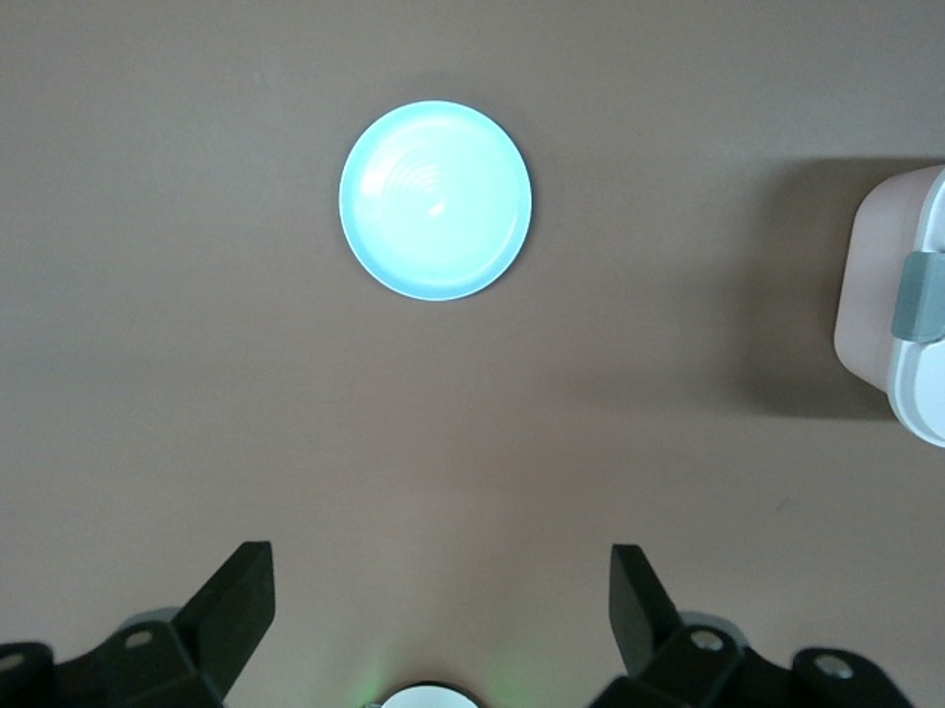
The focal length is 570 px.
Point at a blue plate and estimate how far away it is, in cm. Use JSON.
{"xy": [434, 195], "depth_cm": 55.2}
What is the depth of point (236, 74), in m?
0.543
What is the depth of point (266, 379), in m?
0.615
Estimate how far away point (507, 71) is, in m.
0.530
